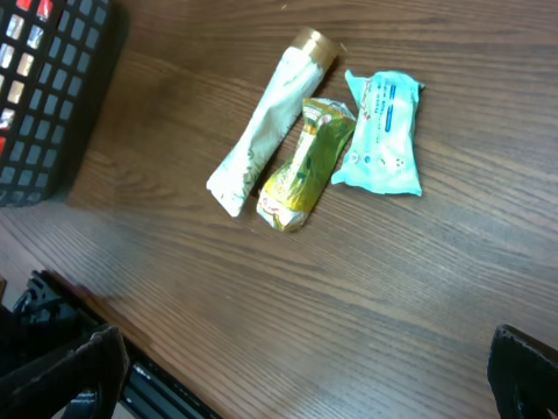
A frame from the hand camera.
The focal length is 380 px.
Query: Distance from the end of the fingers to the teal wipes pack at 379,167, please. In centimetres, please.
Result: 28.3 cm from the fingertips.
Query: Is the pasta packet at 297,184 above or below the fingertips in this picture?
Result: The pasta packet at 297,184 appears above the fingertips in the picture.
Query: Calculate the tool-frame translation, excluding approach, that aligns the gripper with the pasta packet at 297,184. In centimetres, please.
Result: You'd move 0.9 cm left and 6.2 cm down.
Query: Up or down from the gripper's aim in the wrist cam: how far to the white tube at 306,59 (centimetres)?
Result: A correction of 4.8 cm up.
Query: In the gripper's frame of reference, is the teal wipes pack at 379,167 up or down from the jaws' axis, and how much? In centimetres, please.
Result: The gripper should go 4.3 cm down.
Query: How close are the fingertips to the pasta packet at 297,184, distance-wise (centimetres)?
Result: The gap is 28.1 cm.
